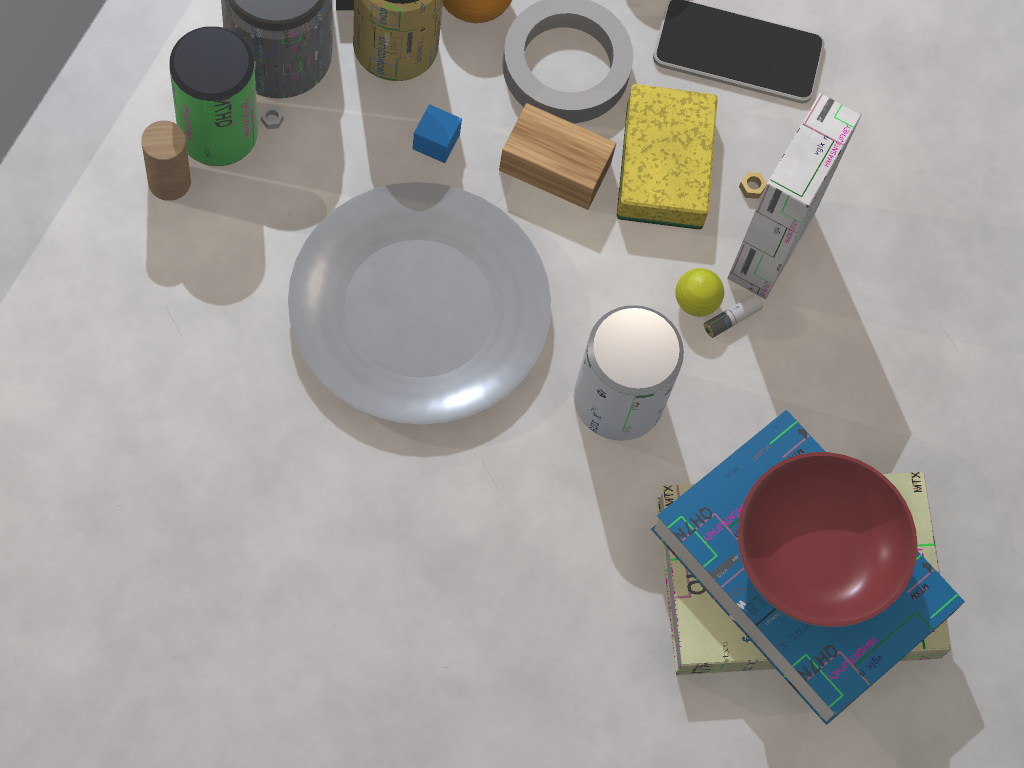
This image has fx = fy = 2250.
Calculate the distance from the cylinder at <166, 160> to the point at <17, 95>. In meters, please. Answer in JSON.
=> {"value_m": 0.55}
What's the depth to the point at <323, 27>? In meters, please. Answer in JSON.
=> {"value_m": 1.82}
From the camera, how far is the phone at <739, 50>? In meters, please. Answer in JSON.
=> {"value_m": 1.93}
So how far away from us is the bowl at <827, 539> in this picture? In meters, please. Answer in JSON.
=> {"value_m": 1.71}
